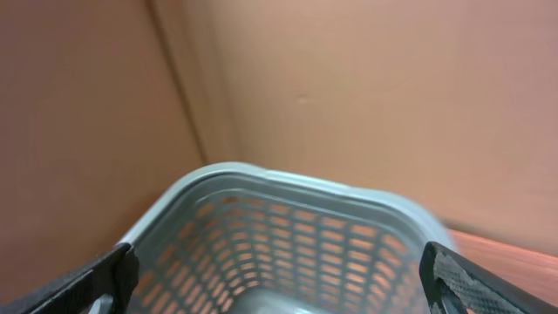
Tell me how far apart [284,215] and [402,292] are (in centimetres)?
15.7

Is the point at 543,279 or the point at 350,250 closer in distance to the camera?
the point at 350,250

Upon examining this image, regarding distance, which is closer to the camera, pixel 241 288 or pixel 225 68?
pixel 241 288

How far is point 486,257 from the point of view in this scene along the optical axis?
517 millimetres

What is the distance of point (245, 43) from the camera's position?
53.9 cm

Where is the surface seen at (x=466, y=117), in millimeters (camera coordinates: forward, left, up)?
(447, -298, 64)

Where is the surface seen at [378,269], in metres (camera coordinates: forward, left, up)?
(0.329, -0.116, -0.131)

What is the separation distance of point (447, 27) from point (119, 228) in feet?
1.933

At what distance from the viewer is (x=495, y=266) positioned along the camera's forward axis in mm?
502

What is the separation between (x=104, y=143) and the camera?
0.427m

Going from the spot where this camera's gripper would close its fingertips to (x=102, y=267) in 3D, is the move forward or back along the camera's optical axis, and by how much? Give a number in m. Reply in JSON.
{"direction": "back", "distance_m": 0.018}

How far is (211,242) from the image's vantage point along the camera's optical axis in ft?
1.298

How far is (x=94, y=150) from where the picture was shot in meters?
0.417

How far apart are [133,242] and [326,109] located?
1.317 ft

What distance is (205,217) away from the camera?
0.378m

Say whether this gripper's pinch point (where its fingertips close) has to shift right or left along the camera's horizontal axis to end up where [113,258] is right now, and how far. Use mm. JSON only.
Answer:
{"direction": "left", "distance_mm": 48}

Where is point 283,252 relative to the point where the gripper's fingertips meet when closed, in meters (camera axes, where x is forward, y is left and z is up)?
(0.313, -0.007, -0.103)

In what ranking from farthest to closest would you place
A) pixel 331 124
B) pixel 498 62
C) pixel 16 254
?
pixel 331 124 > pixel 498 62 > pixel 16 254

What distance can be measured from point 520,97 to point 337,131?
11.29 inches

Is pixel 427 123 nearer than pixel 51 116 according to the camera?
No

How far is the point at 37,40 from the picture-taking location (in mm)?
335

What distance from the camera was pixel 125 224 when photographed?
48.1 centimetres

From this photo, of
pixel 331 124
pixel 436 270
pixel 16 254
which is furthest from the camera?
pixel 331 124

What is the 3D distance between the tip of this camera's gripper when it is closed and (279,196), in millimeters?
257

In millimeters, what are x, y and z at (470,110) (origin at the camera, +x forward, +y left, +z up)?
(438, -298, 74)

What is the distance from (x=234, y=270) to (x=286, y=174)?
204mm

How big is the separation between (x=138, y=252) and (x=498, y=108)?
1.709 feet
